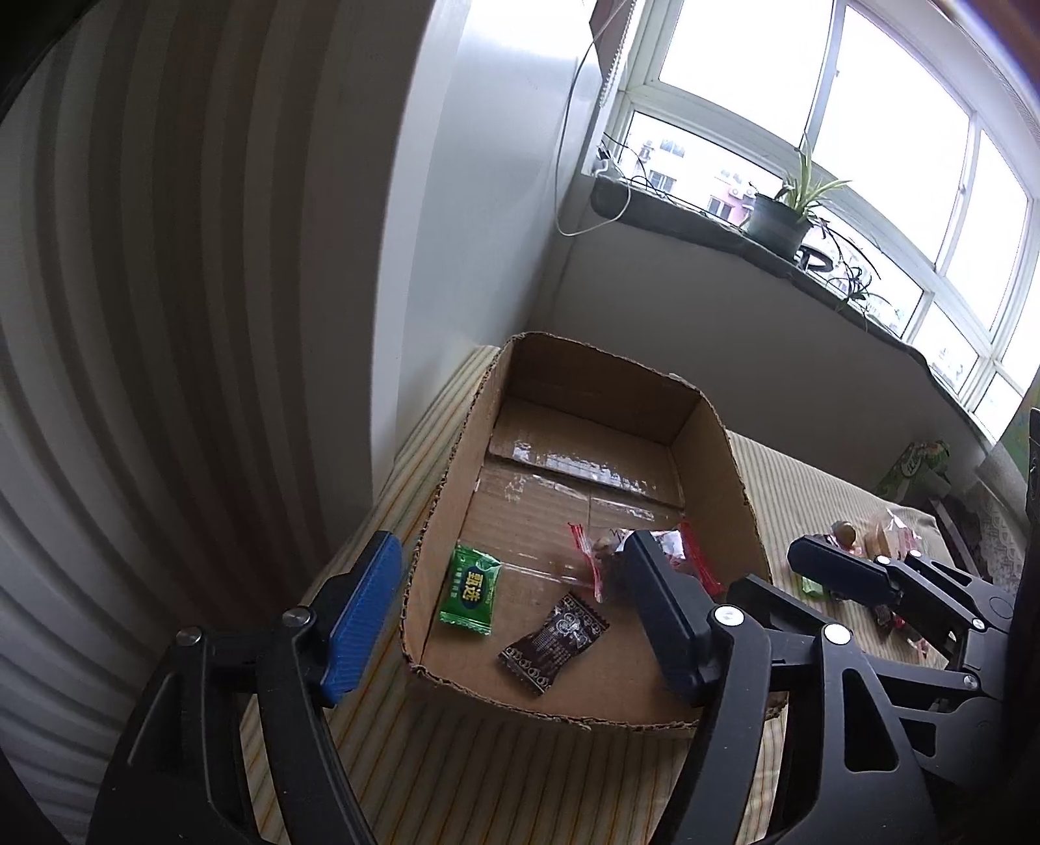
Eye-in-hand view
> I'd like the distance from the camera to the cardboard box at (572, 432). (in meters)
Around 0.313 m
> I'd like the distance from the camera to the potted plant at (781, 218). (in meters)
Around 0.596 m
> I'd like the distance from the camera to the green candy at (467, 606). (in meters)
Around 0.178 m
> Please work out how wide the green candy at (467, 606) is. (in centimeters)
Around 2.2 cm
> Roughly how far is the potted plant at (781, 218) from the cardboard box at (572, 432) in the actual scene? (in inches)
Around 28.6 in
